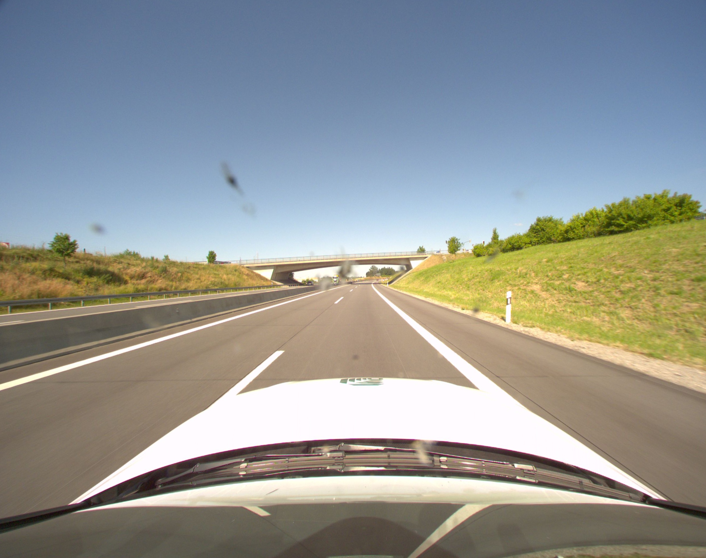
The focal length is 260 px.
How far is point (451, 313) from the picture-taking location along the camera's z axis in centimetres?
1151

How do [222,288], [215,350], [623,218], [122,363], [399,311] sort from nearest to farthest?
[122,363] < [215,350] < [399,311] < [623,218] < [222,288]

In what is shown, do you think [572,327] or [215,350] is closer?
[215,350]

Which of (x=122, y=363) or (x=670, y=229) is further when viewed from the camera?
(x=670, y=229)

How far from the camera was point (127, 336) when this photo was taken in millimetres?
7184

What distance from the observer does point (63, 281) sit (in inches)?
946

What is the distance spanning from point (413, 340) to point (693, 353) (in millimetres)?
5348

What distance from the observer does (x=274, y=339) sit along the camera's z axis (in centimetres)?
675

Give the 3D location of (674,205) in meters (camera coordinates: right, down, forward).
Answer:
(19.91, -4.50, 16.62)

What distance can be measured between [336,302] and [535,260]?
15348mm

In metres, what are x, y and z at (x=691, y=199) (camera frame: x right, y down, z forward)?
(20.25, -4.66, 16.05)

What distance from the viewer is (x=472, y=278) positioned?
26607 mm

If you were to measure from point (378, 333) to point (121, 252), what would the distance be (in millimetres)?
43446

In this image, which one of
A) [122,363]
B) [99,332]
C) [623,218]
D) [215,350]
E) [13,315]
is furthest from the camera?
[623,218]

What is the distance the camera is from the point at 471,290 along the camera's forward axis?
77.3 feet

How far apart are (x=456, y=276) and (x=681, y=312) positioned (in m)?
25.3

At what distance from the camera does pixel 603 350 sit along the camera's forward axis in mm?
5387

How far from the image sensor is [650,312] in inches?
342

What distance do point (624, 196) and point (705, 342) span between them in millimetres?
17122

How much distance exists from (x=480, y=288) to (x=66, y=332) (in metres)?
23.7

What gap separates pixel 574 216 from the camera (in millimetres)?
22894

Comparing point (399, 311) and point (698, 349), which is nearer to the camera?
point (698, 349)

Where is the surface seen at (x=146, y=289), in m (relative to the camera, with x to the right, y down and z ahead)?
(-24.70, 1.36, 30.82)
